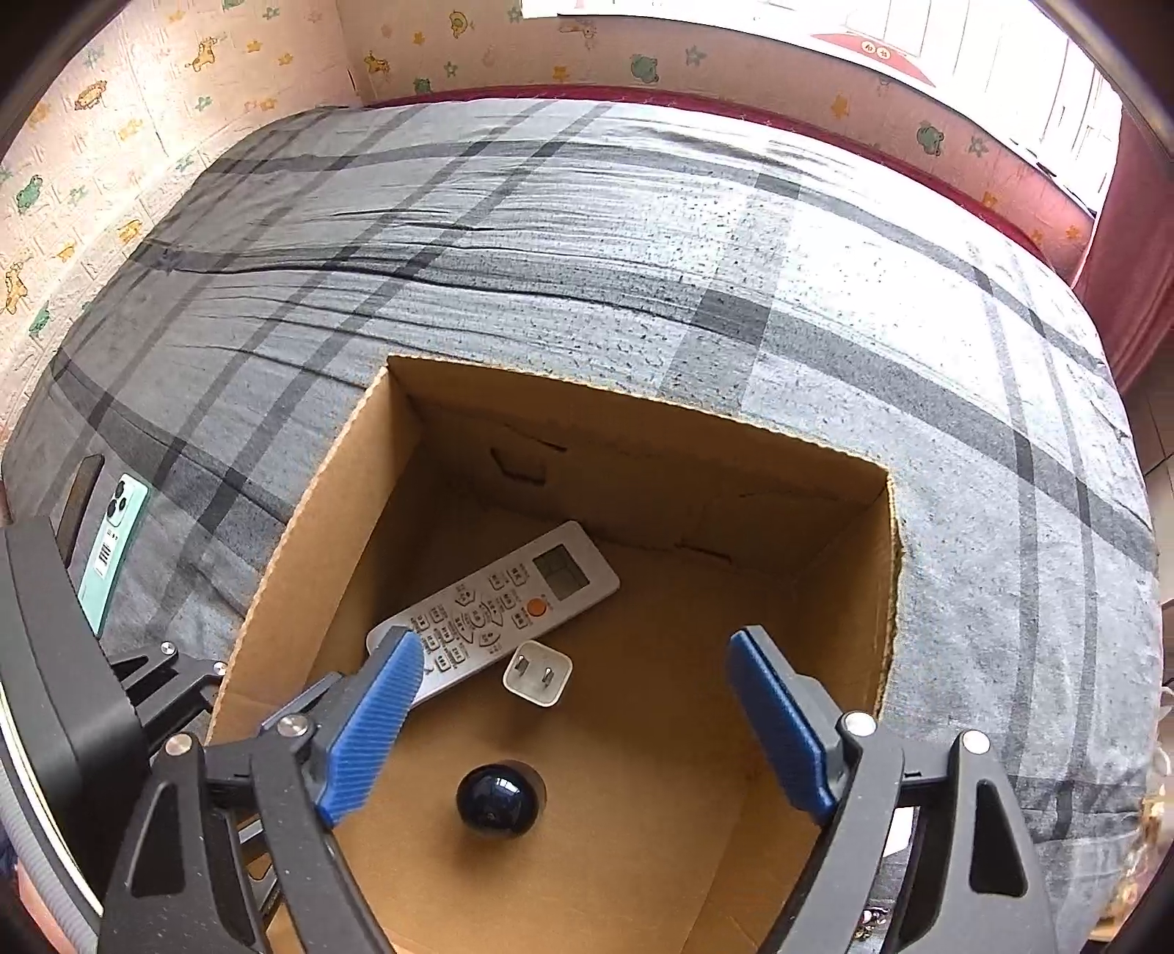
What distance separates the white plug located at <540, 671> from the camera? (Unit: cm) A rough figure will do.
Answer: 20 centimeters.
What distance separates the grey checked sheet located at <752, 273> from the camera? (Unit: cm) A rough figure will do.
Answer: 34 centimeters.
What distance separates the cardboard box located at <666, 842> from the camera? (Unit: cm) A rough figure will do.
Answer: 18 centimeters.
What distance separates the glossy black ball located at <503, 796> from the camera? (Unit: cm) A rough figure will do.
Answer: 16 centimeters.
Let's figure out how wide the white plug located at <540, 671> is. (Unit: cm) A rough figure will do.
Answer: 3 centimeters.
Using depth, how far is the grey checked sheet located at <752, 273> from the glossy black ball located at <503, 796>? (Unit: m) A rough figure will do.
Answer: 0.42 meters.
